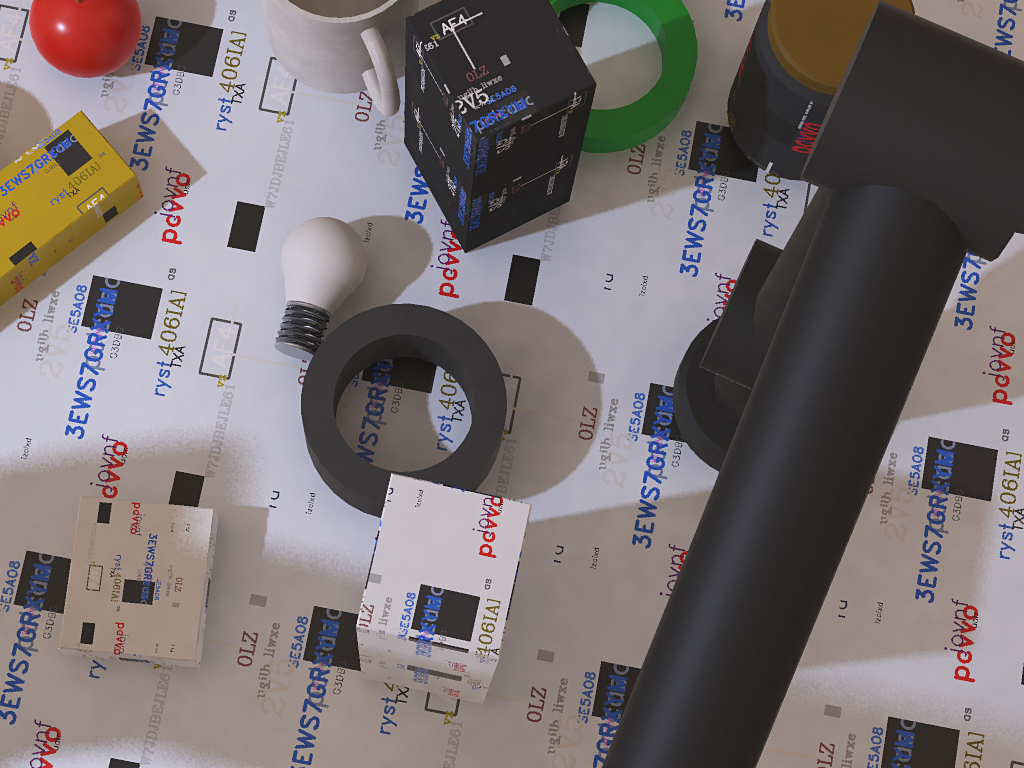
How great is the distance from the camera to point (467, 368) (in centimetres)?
123.9

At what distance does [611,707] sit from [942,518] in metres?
0.21

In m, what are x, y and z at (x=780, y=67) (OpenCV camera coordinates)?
(0.141, -0.166, 1.204)

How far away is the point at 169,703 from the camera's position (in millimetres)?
1236

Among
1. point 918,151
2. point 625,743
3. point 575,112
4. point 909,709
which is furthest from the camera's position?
point 909,709

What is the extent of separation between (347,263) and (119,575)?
20.9cm

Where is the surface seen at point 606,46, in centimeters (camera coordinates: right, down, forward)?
(5.5, -19.7, 134.0)

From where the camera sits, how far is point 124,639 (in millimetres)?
1214

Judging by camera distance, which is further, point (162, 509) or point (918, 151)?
point (162, 509)

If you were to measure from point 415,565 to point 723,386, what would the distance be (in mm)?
245

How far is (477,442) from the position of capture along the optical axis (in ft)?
4.04

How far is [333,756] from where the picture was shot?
4.046ft

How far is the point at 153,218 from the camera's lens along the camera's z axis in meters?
1.30

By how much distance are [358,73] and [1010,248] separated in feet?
1.27

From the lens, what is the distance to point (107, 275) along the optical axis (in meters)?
1.29

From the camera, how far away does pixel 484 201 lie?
1.23 meters

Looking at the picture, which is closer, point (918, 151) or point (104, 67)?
point (918, 151)

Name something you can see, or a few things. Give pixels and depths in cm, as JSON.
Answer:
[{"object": "bulb", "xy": [317, 281], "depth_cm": 125.4}, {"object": "box", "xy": [139, 581], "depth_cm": 122.2}]
